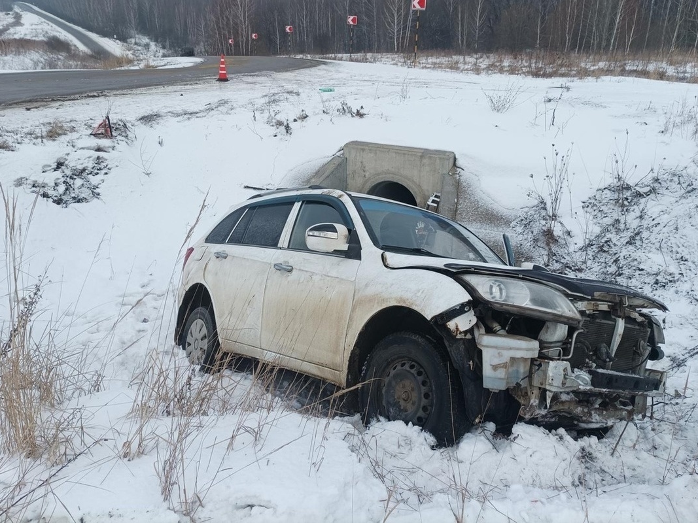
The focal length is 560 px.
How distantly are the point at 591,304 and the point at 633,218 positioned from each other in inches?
185

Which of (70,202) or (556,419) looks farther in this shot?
(70,202)

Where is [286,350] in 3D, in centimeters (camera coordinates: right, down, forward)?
(-49, 69, 435)

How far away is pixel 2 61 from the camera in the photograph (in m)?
33.8

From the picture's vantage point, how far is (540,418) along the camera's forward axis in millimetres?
3446

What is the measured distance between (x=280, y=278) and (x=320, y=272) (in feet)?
1.47

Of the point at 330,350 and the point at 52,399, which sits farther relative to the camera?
the point at 330,350

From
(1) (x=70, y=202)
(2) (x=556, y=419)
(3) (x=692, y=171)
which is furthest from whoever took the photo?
(1) (x=70, y=202)

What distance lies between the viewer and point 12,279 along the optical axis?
24.2 feet

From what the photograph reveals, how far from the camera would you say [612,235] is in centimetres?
729

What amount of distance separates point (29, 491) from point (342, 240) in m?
2.38

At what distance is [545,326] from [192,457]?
6.91 ft

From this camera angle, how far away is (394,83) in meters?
16.9

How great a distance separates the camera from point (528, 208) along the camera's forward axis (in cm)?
822

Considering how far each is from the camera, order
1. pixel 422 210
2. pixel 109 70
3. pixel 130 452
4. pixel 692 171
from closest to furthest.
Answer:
pixel 130 452 < pixel 422 210 < pixel 692 171 < pixel 109 70

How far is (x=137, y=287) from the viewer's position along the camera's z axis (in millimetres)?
7642

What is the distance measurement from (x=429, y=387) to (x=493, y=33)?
53326 millimetres

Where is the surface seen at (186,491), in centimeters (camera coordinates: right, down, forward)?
(-78, 110, 266)

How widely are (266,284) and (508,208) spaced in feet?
16.1

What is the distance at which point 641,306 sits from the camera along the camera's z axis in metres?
3.53

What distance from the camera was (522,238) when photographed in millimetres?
7948

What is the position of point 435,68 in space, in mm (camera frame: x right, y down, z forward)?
(3749, -8372, 24285)

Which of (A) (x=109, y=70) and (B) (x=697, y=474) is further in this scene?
(A) (x=109, y=70)
